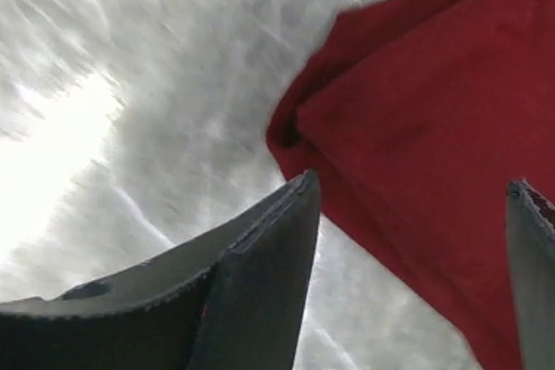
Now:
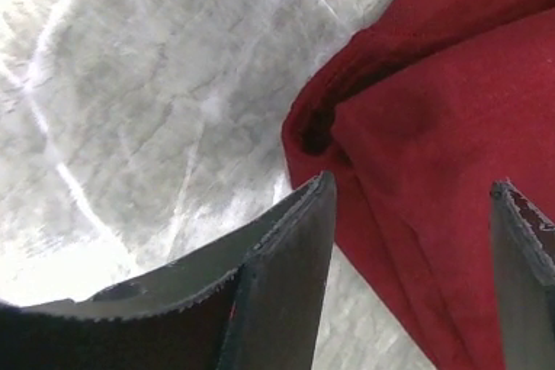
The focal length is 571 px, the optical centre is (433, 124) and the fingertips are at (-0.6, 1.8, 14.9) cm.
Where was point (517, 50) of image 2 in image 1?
[430, 41]
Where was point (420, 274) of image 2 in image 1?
[406, 238]
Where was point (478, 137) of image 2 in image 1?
[419, 115]
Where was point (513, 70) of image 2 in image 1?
[429, 57]
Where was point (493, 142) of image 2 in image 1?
[432, 117]
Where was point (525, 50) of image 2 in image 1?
[435, 39]
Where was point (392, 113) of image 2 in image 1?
[341, 108]
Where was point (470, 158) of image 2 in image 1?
[417, 133]
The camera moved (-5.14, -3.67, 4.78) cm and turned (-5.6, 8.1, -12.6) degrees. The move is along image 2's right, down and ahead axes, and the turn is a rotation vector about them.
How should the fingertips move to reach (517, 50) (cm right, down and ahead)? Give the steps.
In image 1: (430, 41)
Lens distortion: small
With the camera's turn undone = (430, 41) rotated by (5.6, -8.1, 12.6) degrees = (373, -25)
Shift in x = 373 − 517 = -144 px
Pixels from centre = 373 − 433 = -60 px
Depth = (focal length × move right − pixels from centre × move ahead) / shift = (571 × (-5.14) − (-60) × 4.78) / (-144) = (-2934.94 − (-286.8)) / (-144) = -2648.14 / (-144) = 18.4 cm
Right of the camera = (x − centre x) × depth / focal length = (517 − 433) × 18.4 / 571 = 2.7 cm
Down from the camera = (y − centre y) × depth / focal length = (50 − 124) × 18.4 / 571 = -2.4 cm
Offset = (right, down, depth) − fingertips = (2.7, -2.4, 18.4) − (-0.6, 1.8, 14.9) = (3.3, -4.2, 3.5) cm
Between the fingers? no
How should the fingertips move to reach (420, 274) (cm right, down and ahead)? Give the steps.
In image 1: (406, 238)
Lens distortion: small
With the camera's turn undone = (406, 238) rotated by (5.6, -8.1, 12.6) degrees = (307, 165)
Shift in x = 307 − 420 = -113 px
Pixels from centre = 307 − 433 = -126 px
Depth = (focal length × move right − pixels from centre × move ahead) / shift = (571 × (-5.14) − (-126) × 4.78) / (-113) = (-2934.94 − (-602.28)) / (-113) = -2332.66 / (-113) = 20.6 cm
Right of the camera = (x − centre x) × depth / focal length = (420 − 433) × 20.6 / 571 = -0.5 cm
Down from the camera = (y − centre y) × depth / focal length = (274 − 124) × 20.6 / 571 = 5.4 cm
Offset = (right, down, depth) − fingertips = (-0.5, 5.4, 20.6) − (-0.6, 1.8, 14.9) = (0.1, 3.6, 5.7) cm
Between the fingers? no
